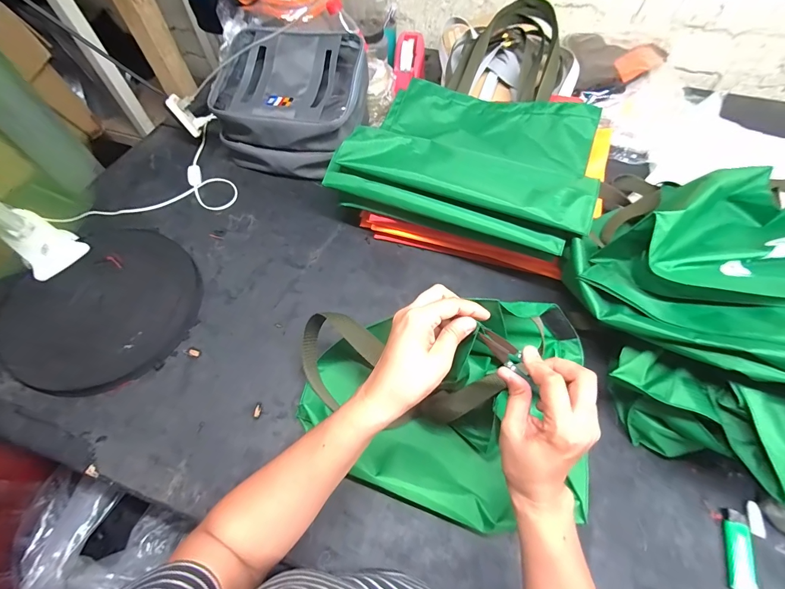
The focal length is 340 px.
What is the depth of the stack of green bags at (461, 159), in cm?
59.8
